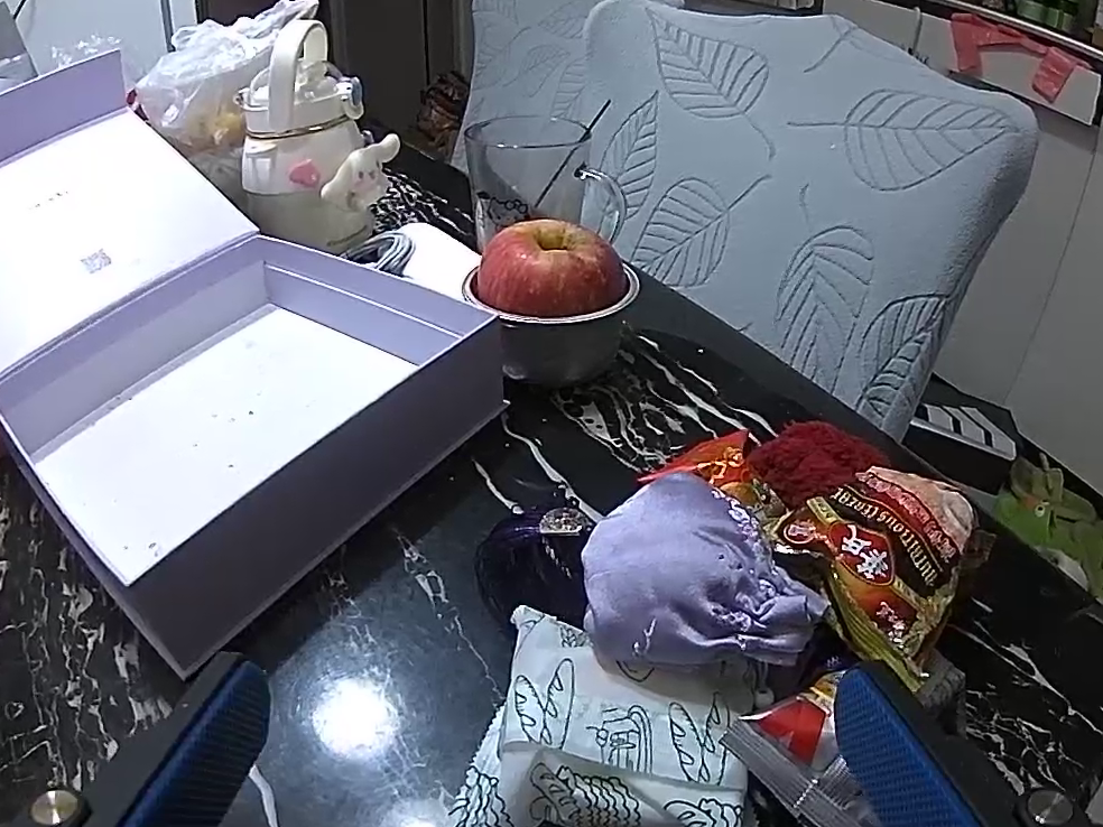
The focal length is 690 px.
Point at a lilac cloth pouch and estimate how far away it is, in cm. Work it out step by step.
Position in the image: (684, 577)
Edges: (616, 667), (761, 533)
Apparent size = sqrt((761 - 616)^2 + (667 - 533)^2) = 197 px
Real size ≈ 5.9 cm
Depth = focal length * real size / apparent size = 690 * 5.9 / 197 = 20.7 cm
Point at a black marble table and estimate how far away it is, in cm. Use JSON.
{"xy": [348, 824], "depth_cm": 20.8}
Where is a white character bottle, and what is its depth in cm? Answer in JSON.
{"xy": [303, 151], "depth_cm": 43.2}
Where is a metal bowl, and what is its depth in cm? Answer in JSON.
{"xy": [562, 352], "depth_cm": 36.0}
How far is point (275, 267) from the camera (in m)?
0.44
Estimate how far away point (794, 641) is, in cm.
18.4
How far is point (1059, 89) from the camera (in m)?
0.93
